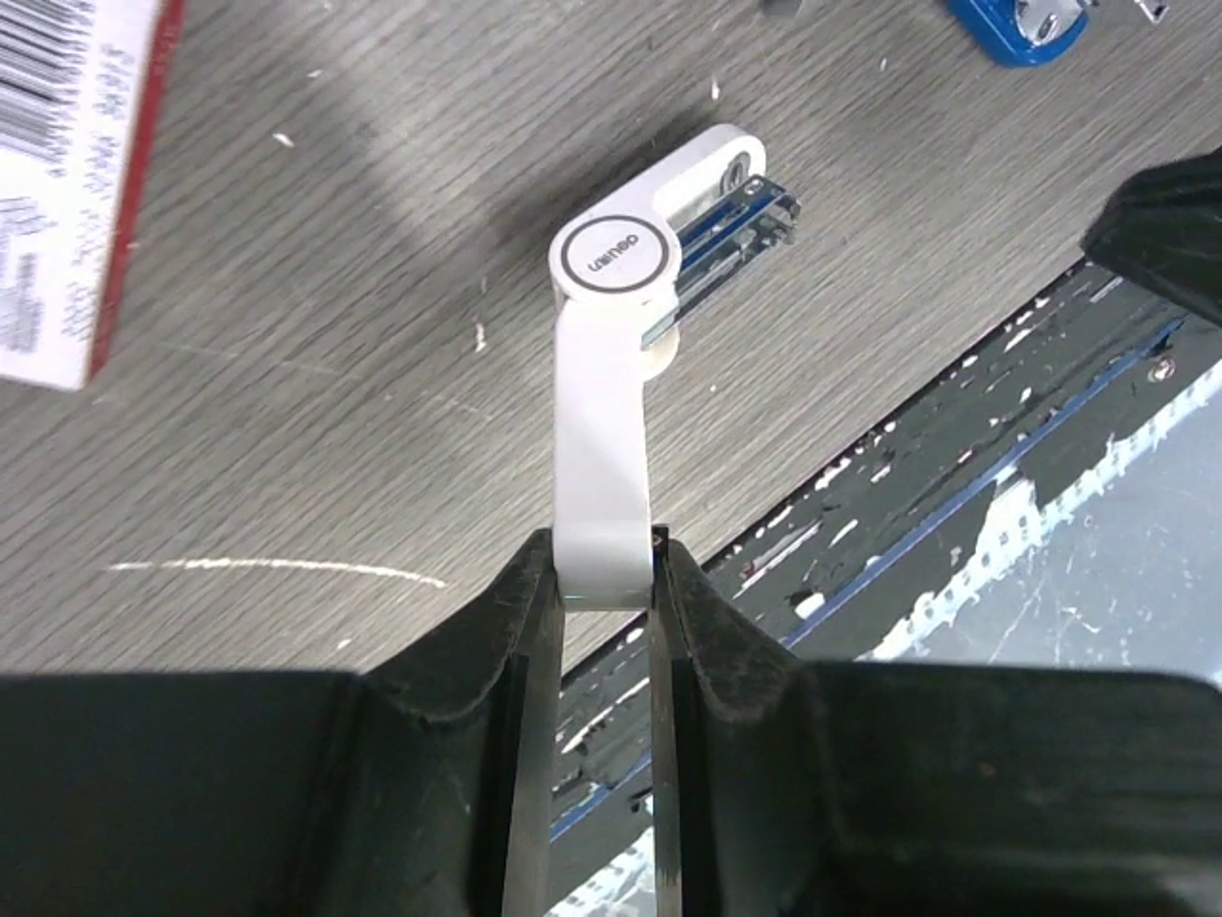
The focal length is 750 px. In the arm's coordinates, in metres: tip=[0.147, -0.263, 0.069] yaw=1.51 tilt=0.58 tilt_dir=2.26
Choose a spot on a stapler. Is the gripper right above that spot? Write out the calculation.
Stapler: at (1020, 33)
Where the gripper would land: (509, 432)
Error right in the image: about 0.138 m
Error up in the image: about 0.094 m
Image right, in the arm's axes = (cos(yaw), sin(yaw)) = (cos(1.51), sin(1.51)) = (0.061, 0.998)
Image up, in the arm's axes = (-sin(yaw), cos(yaw)) = (-0.998, 0.061)
Move = error right * image right + error up * image up = 0.138 * (0.061, 0.998) + 0.094 * (-0.998, 0.061) = (-0.085, 0.143) m
Target = tip + move = (0.147, -0.263) + (-0.085, 0.143) = (0.062, -0.120) m
Length of the move = sqrt((-0.085)^2 + 0.143^2) = 0.166 m
Lined up (within 0.02 m)? 0.166 >= 0.02, so no
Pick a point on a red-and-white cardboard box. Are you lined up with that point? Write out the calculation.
Red-and-white cardboard box: at (83, 62)
Where the gripper would land: (509, 432)
Error right in the image: about -0.069 m
Error up in the image: about 0.084 m
Image right, in the arm's axes = (cos(yaw), sin(yaw)) = (cos(1.51), sin(1.51)) = (0.061, 0.998)
Image up, in the arm's axes = (-sin(yaw), cos(yaw)) = (-0.998, 0.061)
Move = error right * image right + error up * image up = -0.069 * (0.061, 0.998) + 0.084 * (-0.998, 0.061) = (-0.088, -0.064) m
Target = tip + move = (0.147, -0.263) + (-0.088, -0.064) = (0.059, -0.327) m
Length of the move = sqrt((-0.088)^2 + (-0.064)^2) = 0.109 m
Lined up (within 0.02 m)? 0.109 >= 0.02, so no
